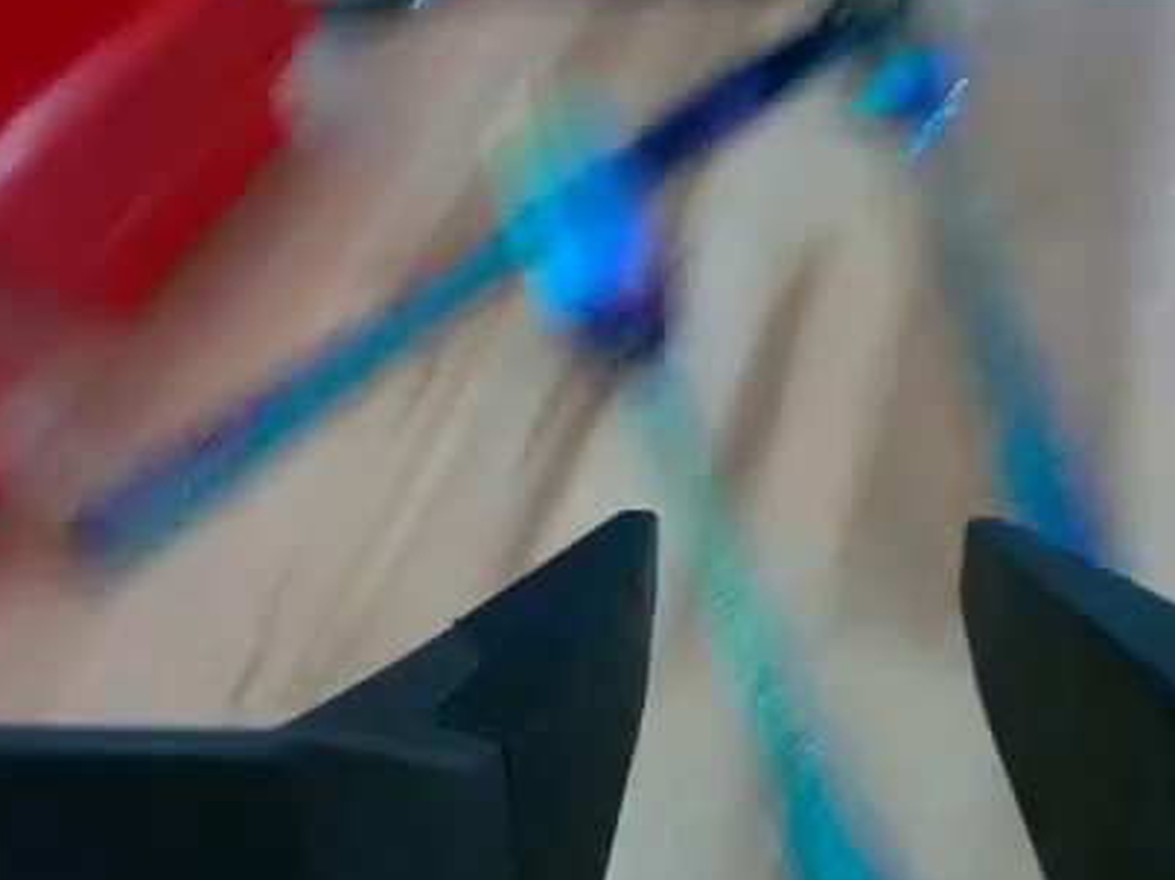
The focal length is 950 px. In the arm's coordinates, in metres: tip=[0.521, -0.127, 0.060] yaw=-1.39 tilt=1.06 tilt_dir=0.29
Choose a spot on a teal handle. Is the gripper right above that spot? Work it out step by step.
Teal handle: at (756, 657)
Going straight down, the gripper lands at: (845, 729)
Error right in the picture: about -0.014 m
Error up in the picture: about 0.014 m
Picture right, in the arm's axes = (cos(yaw), sin(yaw)) = (cos(-1.39), sin(-1.39)) = (0.180, -0.984)
Picture up, in the arm's axes = (-sin(yaw), cos(yaw)) = (0.984, 0.180)
Move = error right * picture right + error up * picture up = -0.014 * (0.180, -0.984) + 0.014 * (0.984, 0.180) = (0.011, 0.016) m
Goal = tip + move = (0.521, -0.127) + (0.011, 0.016) = (0.532, -0.111) m
Distance to move = sqrt(0.011^2 + 0.016^2) = 0.019 m
Lined up (within 0.02 m)? 0.019 < 0.02, so yes
